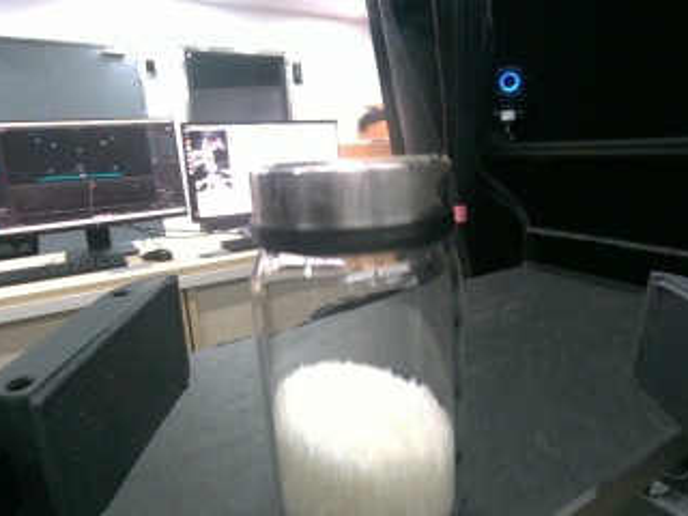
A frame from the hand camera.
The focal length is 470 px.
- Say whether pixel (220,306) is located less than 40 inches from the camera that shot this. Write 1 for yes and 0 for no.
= 0
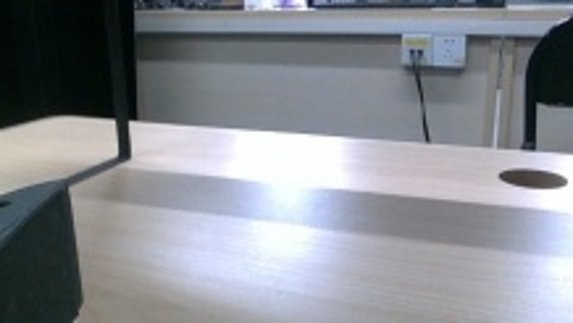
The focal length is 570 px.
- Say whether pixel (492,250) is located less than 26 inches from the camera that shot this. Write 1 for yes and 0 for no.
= 1
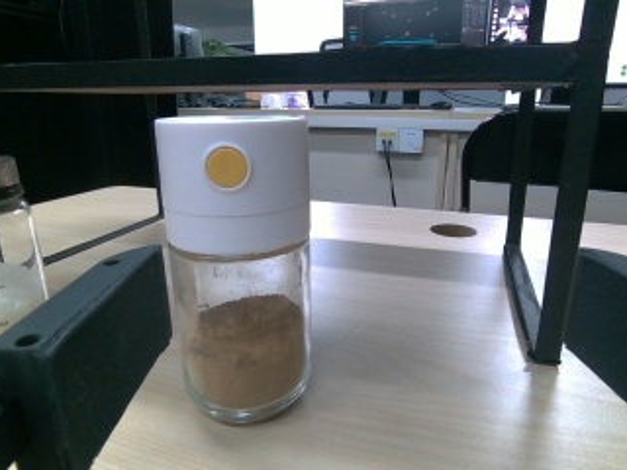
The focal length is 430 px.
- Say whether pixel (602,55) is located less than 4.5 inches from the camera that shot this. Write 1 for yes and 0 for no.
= 0
